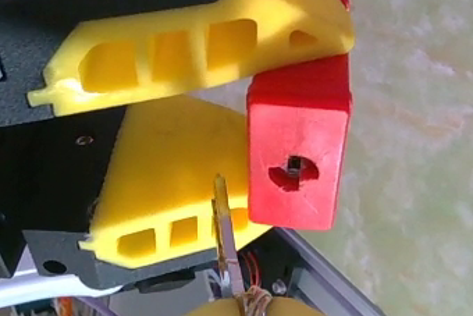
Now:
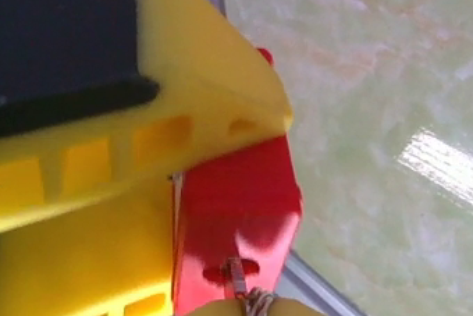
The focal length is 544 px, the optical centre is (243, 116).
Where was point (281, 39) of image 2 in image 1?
[370, 101]
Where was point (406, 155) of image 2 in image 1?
out of view
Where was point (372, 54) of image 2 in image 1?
[459, 117]
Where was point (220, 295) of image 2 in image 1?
moved
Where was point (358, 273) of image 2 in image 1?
out of view
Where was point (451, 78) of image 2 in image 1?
out of view
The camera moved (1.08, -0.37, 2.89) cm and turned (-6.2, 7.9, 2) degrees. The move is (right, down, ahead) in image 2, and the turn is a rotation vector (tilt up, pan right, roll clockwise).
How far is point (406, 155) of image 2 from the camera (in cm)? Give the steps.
Same point in image 1: out of view, so can't triangulate
Depth ≈ 32.8 cm
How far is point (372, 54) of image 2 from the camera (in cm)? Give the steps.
Same point in image 1: (459, 117)
Lens distortion: small
Without the rotation = (459, 117) rotated by (6.2, -7.9, -2) degrees = (376, 53)
Shift in x = 376 − 372 = 4 px, too small to triangulate
Depth ≈ 33.7 cm
